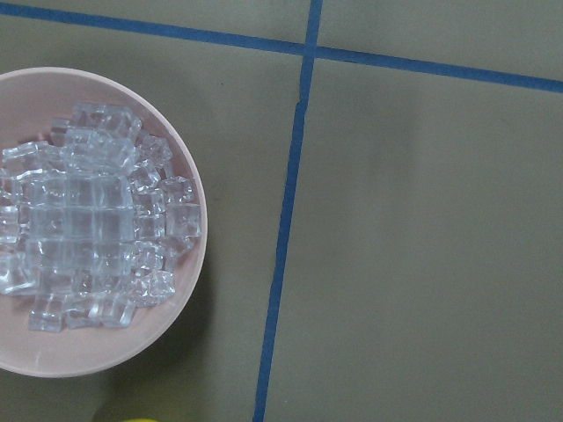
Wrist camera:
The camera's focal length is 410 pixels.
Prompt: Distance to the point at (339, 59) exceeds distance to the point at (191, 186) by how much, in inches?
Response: 2.1

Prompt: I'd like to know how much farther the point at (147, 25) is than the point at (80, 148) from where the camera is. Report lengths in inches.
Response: 2.3

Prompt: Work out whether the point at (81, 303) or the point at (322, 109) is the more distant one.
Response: point at (322, 109)

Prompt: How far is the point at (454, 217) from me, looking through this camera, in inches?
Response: 14.3

